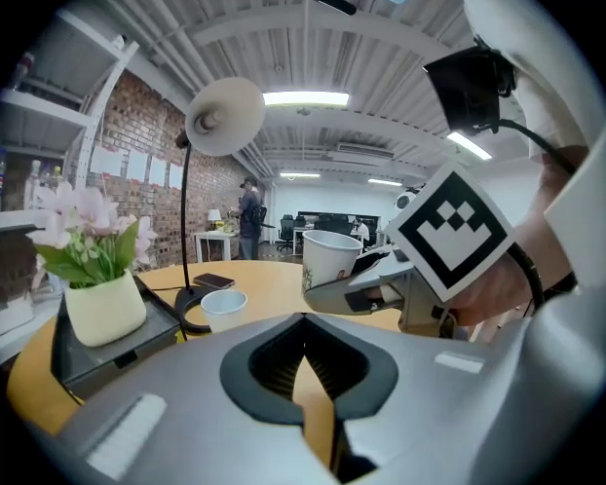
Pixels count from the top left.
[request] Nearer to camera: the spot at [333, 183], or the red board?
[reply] can't see any red board
[request] Please report the distance between the lens and the spot at [182, 311]. Roughly is fine.
[reply] 25 cm
[request] nearer the camera? the spot at [222, 169] or the held cup
[reply] the held cup
[request] the depth at the spot at [347, 148]? Roughly is fine.
[reply] 285 cm
[request] Is the phone more distant from the camera than 110 cm?
[reply] no
